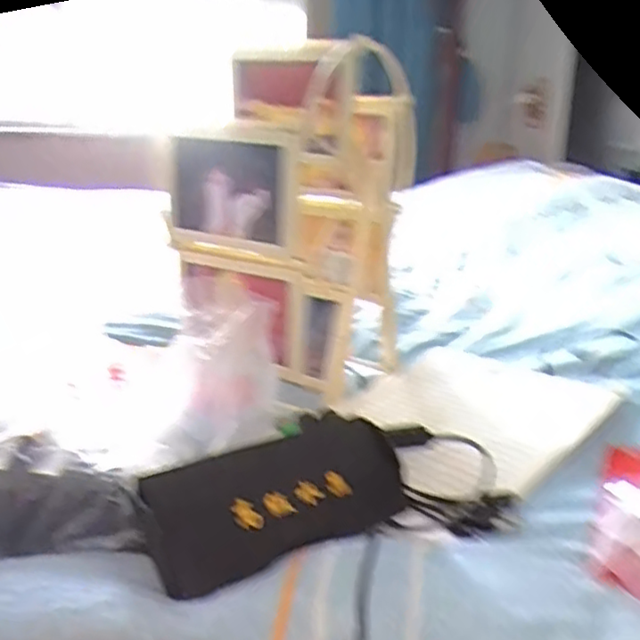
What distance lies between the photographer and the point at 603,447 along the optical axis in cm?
48.7

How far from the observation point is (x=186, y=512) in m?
0.343

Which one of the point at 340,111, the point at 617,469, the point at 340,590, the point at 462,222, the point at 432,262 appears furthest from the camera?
the point at 462,222

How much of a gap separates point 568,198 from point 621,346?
0.490 meters

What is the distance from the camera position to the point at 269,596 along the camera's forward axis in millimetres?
309

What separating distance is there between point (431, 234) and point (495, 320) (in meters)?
0.402

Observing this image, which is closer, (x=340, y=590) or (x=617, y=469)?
(x=340, y=590)

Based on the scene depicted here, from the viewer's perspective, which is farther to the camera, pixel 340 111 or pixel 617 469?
pixel 340 111

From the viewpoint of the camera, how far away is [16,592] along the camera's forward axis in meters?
0.307

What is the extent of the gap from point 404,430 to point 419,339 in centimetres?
25.3

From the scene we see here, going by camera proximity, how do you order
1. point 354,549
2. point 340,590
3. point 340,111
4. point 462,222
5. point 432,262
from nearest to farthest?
point 340,590 → point 354,549 → point 340,111 → point 432,262 → point 462,222

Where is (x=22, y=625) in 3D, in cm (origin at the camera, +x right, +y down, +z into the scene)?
(-12.7, 13.0, 28.8)

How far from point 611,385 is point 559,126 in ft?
4.709

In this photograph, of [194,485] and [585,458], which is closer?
[194,485]

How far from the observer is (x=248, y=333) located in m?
0.477

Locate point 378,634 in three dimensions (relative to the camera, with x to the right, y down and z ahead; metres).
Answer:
(0.026, 0.141, 0.301)

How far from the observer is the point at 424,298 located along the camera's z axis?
0.827 m

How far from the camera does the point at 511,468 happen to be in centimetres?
44.6

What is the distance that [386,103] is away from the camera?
2.056ft

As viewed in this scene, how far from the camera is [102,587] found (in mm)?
314

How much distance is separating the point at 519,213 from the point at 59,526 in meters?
0.895

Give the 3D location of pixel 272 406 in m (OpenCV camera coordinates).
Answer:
(-0.034, 0.062, 0.485)

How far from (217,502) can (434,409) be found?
23.3cm
